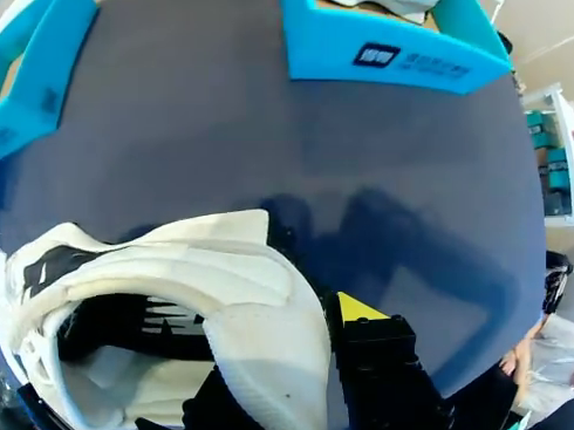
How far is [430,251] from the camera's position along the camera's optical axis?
0.335 m

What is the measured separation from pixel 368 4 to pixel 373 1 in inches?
0.73

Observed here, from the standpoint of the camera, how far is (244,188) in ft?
0.992

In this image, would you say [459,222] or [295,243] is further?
[459,222]

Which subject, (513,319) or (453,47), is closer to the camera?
(453,47)

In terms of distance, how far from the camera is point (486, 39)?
0.251 m

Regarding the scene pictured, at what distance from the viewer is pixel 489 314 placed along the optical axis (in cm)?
35.4

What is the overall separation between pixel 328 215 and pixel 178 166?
205 mm

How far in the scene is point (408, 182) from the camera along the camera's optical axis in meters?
0.333

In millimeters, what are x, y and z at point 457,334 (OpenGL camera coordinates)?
(308, -232, -340)

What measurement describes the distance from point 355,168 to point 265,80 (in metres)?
0.179

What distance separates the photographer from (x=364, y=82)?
0.329 m

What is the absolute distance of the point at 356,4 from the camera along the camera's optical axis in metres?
0.332

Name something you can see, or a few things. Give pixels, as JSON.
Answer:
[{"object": "empty box", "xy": [27, 80]}, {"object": "shoe", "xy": [162, 302]}]

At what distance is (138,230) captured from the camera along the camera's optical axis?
0.928ft

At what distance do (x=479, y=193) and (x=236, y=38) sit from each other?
504 millimetres

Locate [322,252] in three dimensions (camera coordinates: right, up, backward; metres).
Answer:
(0.045, -0.048, -0.312)

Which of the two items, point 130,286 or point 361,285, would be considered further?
point 361,285
